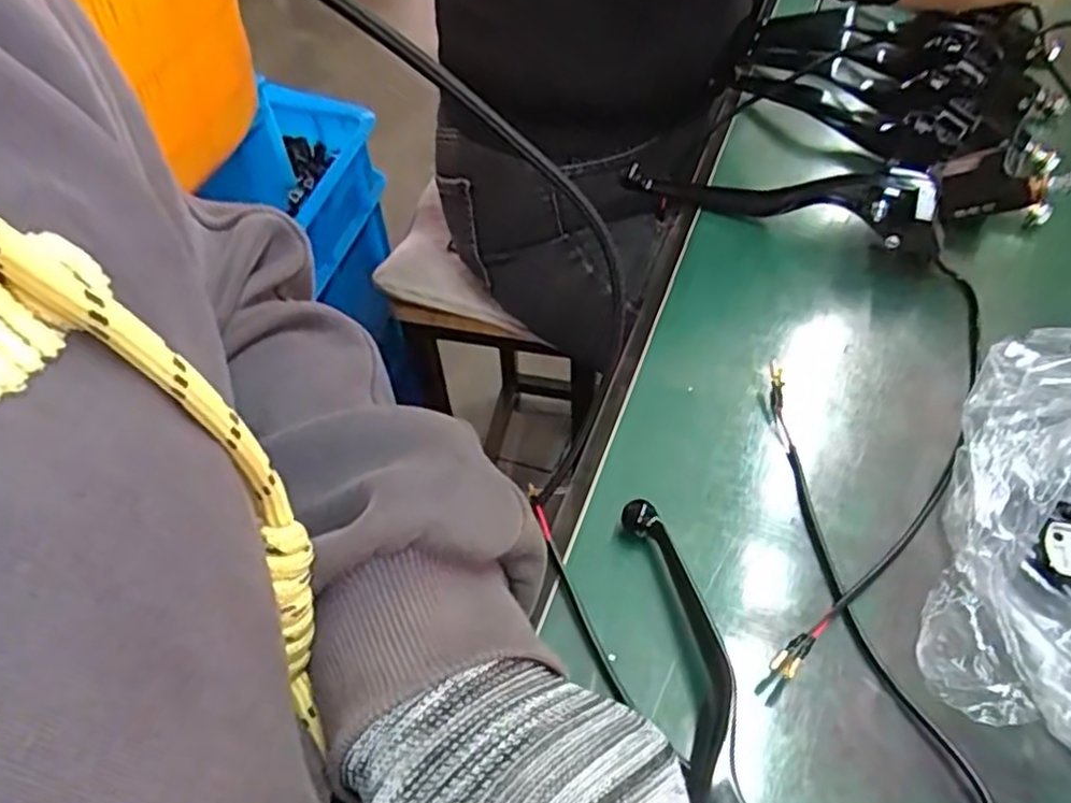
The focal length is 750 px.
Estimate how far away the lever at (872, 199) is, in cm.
44.7
